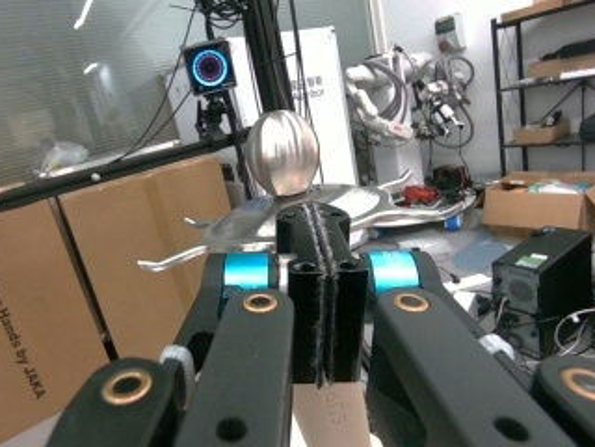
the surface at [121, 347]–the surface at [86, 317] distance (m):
0.22
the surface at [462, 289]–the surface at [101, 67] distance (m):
2.22
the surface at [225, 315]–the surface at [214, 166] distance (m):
1.98
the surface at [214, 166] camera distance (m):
1.98
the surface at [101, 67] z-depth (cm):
216
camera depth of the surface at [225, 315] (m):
0.07
